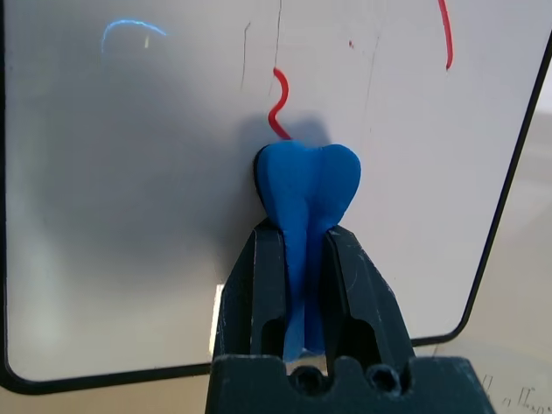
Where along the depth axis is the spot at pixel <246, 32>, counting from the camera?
11.2 cm
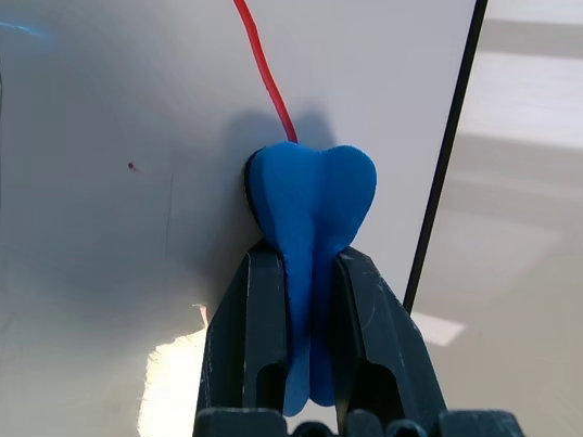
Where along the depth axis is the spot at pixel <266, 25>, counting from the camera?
12.0 cm
